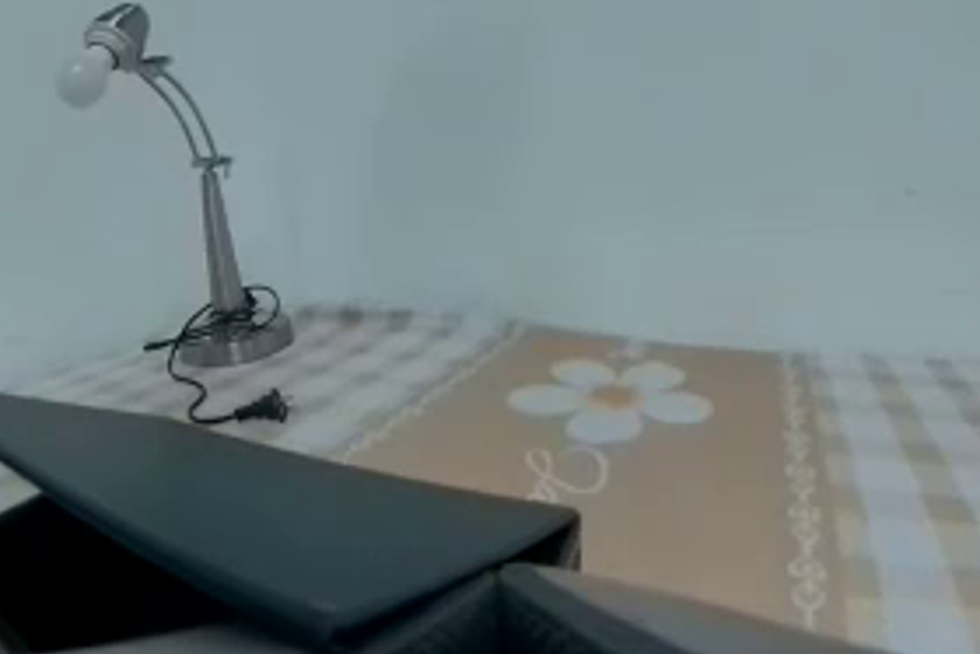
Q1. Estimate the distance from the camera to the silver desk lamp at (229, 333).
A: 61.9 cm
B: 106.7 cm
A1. A

